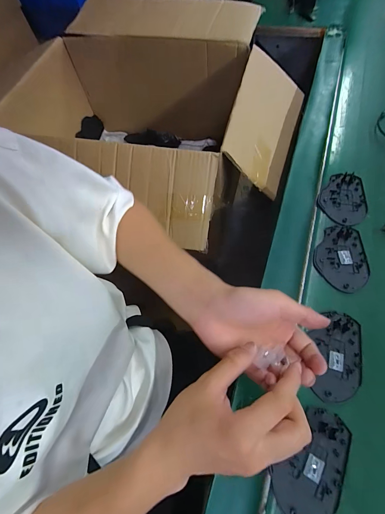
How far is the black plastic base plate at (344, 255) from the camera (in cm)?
40.3
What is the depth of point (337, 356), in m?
0.333
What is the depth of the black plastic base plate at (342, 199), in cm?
45.7
